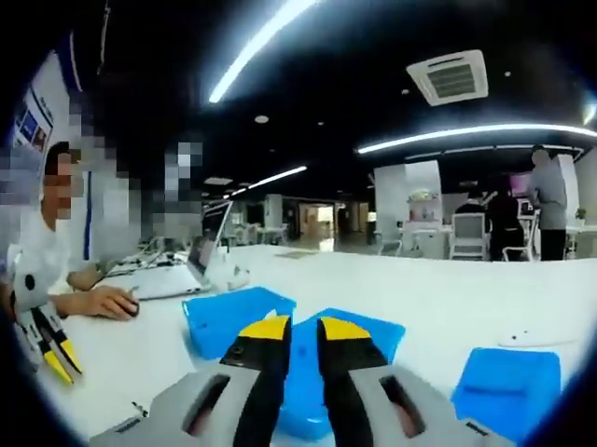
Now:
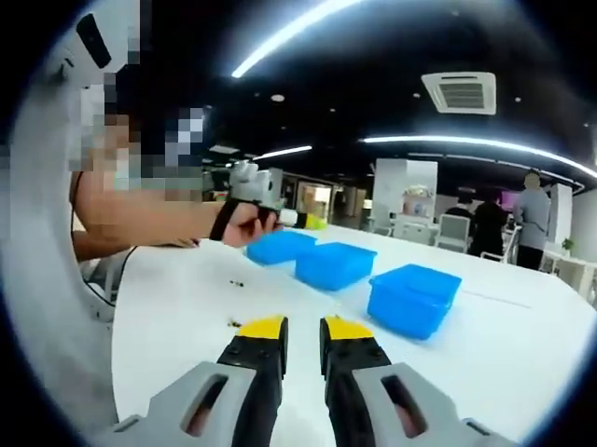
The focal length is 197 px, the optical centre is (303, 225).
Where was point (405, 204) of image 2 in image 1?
[411, 211]
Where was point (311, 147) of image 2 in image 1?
[305, 167]
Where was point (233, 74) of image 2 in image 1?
[211, 98]
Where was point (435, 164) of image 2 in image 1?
[434, 163]
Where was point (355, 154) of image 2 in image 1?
[351, 166]
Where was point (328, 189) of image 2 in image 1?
[330, 207]
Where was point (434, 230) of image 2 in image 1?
[446, 233]
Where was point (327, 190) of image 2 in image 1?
[329, 208]
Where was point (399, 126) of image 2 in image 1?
[392, 129]
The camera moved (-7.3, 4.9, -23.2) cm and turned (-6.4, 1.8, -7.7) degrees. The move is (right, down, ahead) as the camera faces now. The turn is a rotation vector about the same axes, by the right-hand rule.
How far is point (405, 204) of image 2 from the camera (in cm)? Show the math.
Same point in image 1: (411, 211)
Lens distortion: too large to triangulate
Depth by eye ≈ 369.2 cm
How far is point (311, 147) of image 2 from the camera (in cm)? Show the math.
Same point in image 1: (305, 167)
Lens distortion: small
With the camera's turn undone = (305, 167) rotated by (6.4, -1.8, 7.7) degrees = (308, 143)
Disparity in y = 143 - 147 = -4 px, too small to triangulate
Depth by eye ≈ 463.6 cm
